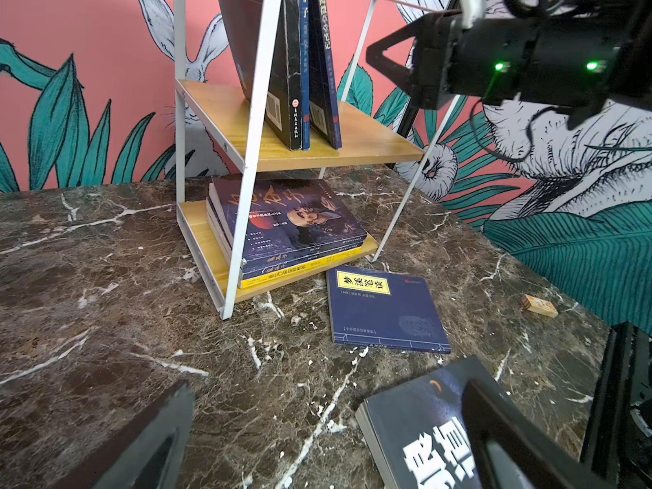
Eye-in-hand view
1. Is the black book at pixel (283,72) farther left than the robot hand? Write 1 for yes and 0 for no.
1
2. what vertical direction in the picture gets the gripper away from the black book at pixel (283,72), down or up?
Down.
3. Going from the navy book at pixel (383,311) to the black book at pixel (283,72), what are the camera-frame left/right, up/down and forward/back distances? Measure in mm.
Left: 127 mm, up: 239 mm, back: 199 mm.
